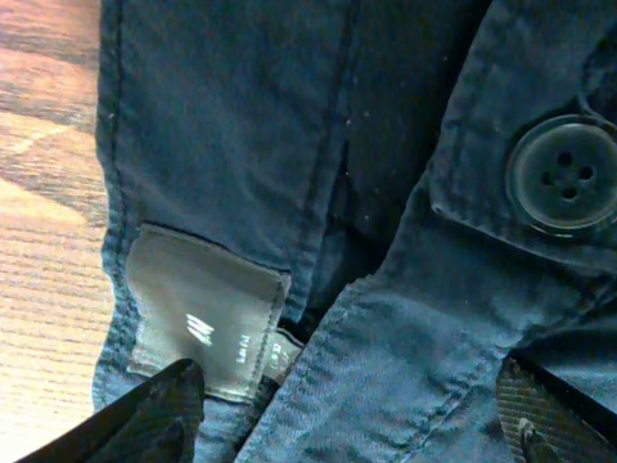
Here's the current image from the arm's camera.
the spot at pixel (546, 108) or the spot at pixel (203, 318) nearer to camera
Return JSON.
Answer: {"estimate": "spot at pixel (546, 108)"}
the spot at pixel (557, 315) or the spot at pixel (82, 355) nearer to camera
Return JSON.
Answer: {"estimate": "spot at pixel (557, 315)"}
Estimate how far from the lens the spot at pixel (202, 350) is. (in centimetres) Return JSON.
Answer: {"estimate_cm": 9.5}
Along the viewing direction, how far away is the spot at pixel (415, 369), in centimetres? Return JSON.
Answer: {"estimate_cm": 9.0}
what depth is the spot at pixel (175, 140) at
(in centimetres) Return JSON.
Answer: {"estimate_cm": 7.6}
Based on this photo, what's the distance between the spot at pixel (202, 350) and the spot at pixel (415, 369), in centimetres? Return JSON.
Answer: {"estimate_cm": 4.7}
